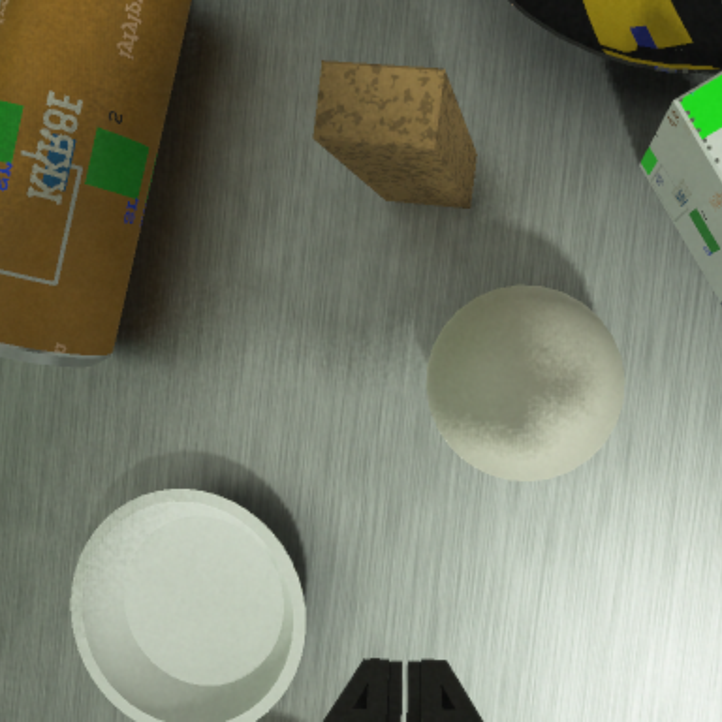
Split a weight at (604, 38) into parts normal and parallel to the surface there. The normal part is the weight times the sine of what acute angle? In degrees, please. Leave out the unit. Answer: 41
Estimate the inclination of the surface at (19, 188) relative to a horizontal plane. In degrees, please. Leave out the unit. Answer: 13
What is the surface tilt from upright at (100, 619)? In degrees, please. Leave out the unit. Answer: 31
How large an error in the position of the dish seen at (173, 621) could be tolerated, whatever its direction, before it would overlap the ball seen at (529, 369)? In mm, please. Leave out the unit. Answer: 67
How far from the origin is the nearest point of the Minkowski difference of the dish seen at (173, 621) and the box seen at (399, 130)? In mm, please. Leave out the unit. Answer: 111
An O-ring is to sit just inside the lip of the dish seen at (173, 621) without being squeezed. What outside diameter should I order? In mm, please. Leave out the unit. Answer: 76
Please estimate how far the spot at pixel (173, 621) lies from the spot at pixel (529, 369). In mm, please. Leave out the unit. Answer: 164
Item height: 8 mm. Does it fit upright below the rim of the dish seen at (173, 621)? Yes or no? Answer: yes
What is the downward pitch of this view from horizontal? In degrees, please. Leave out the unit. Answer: 76
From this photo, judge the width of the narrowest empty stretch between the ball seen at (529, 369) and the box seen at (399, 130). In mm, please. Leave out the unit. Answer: 30
